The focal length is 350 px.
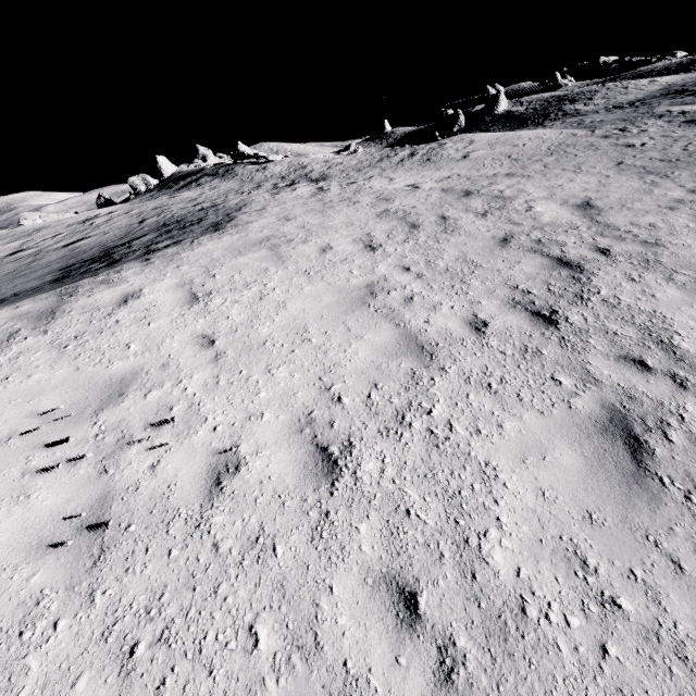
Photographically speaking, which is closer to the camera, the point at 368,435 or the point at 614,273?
the point at 368,435

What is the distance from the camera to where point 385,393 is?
14.1 feet

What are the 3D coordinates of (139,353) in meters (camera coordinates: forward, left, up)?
(5.02, 3.01, -0.09)

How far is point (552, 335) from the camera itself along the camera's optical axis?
5078 millimetres

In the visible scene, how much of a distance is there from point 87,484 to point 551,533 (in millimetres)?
4369

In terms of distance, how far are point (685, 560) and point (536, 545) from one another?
109 centimetres

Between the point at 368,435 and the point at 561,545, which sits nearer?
the point at 561,545

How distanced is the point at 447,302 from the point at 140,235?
12339 mm

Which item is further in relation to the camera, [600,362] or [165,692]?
[600,362]

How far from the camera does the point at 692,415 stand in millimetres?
3750

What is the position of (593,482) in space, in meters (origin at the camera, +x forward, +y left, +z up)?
(3.28, -2.31, -1.27)

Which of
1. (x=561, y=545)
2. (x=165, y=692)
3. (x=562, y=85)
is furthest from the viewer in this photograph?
(x=562, y=85)

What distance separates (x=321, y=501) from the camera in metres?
3.26

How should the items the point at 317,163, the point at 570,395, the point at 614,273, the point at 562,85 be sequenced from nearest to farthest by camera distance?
the point at 570,395 < the point at 614,273 < the point at 317,163 < the point at 562,85

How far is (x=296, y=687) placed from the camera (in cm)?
228

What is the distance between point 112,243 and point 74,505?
1283cm

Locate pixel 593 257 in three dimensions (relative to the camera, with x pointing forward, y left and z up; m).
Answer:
(7.05, -4.97, 1.84)

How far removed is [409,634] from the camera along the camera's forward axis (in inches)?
97.0

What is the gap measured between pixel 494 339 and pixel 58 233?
73.3ft

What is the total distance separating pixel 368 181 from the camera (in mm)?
19562

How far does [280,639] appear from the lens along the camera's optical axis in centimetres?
247

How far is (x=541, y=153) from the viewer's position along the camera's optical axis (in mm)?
18188

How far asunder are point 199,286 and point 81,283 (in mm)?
2461
